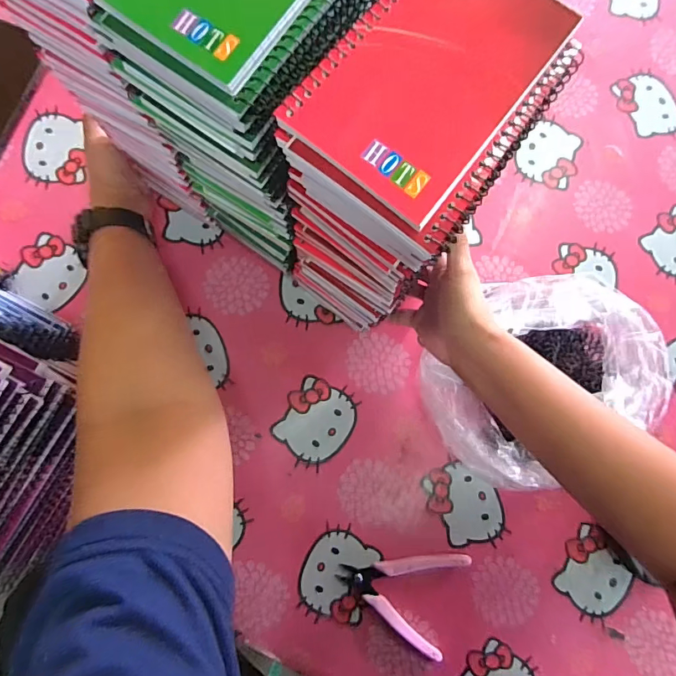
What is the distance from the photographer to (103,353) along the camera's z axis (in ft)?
0.936

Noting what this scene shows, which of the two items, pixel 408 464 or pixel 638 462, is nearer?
pixel 638 462

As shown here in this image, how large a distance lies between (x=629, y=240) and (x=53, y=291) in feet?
2.073

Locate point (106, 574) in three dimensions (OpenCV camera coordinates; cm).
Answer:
(-9.7, 9.9, 18.2)

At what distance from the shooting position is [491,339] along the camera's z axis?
13.19 inches

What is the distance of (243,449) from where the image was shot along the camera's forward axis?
0.441 m

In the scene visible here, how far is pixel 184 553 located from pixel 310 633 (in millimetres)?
290

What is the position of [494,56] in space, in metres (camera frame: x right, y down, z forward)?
(0.073, -0.131, 0.207)

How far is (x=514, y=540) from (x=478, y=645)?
0.105 meters

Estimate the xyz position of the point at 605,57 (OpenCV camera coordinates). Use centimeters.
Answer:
(32.4, -33.9, 53.9)

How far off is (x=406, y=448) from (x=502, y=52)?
0.349 m

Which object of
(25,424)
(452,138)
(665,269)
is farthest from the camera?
(665,269)

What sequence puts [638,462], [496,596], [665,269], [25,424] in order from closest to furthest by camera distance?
[25,424] < [638,462] < [496,596] < [665,269]

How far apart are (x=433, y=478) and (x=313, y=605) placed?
0.557ft

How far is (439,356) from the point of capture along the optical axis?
37.2 centimetres

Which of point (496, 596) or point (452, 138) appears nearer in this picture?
point (452, 138)

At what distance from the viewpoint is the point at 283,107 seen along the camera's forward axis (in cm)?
19.3

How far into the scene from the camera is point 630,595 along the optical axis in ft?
1.458

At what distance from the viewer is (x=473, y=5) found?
0.210 metres

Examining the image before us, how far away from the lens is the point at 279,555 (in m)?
0.434

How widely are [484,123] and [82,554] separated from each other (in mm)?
264

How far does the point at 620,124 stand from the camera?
1.729ft
